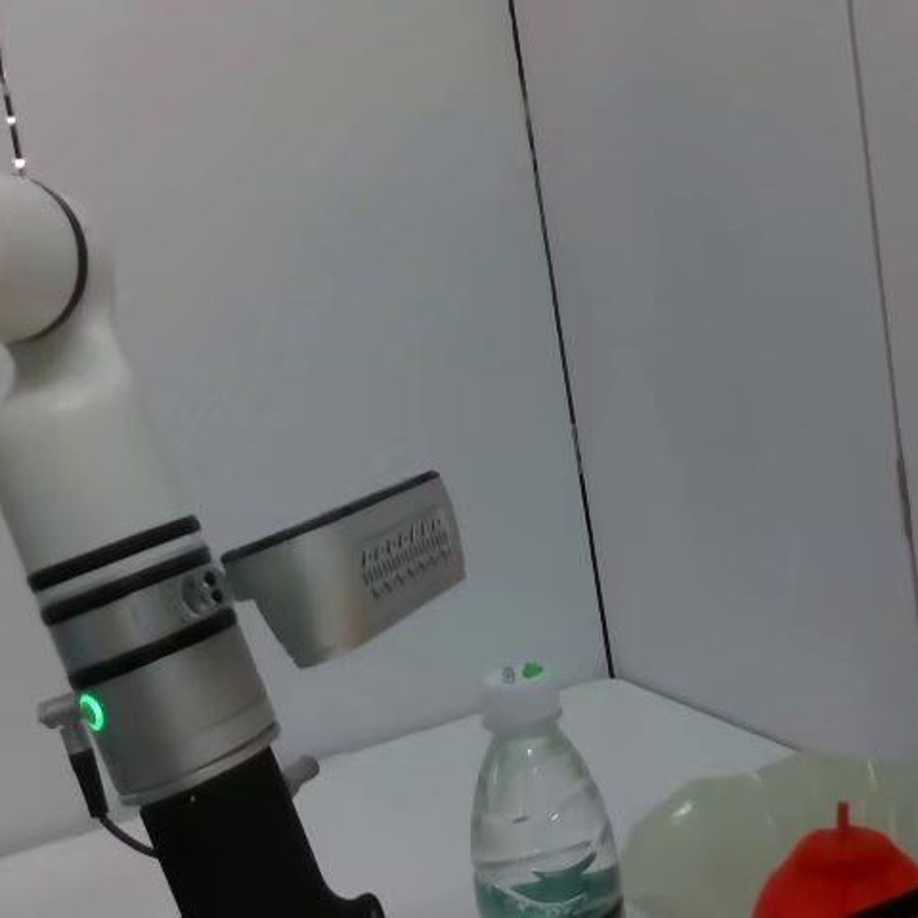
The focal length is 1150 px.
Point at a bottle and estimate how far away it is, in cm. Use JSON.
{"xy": [542, 830], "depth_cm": 45.9}
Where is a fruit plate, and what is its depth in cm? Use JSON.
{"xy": [699, 859], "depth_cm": 60.3}
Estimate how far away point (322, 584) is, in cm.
40.8
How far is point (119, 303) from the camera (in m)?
0.854
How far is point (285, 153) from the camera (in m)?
0.895
